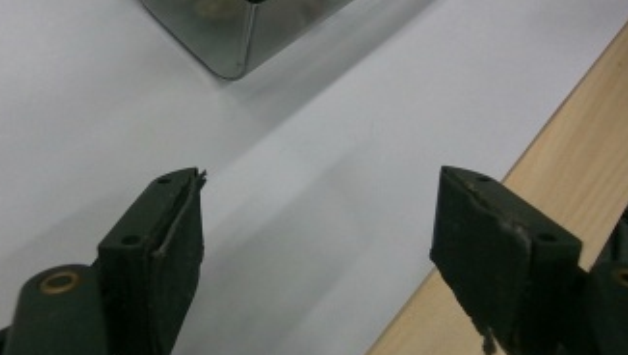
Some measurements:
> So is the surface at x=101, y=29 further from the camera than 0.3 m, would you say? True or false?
false
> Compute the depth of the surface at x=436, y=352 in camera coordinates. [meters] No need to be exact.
0.15 m
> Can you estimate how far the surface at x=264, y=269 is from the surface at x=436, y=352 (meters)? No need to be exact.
0.07 m
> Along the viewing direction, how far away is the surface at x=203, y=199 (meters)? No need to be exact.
0.13 m
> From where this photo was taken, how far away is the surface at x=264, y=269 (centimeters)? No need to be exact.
12 cm
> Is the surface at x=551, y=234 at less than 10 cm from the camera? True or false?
true
